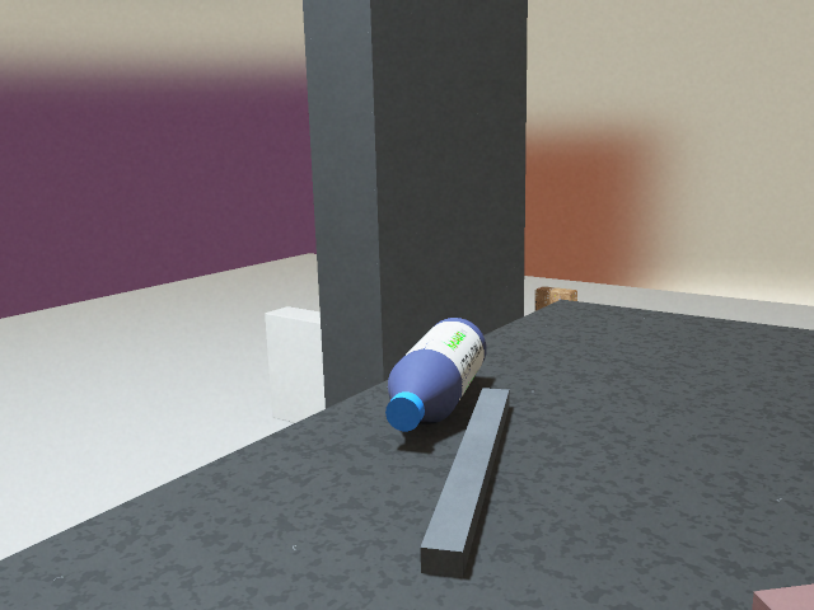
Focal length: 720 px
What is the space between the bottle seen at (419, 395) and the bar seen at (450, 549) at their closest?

About 0.013 metres

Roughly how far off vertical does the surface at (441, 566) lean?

About 0 degrees

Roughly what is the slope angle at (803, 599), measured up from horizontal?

About 0 degrees

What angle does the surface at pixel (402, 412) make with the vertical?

About 0 degrees

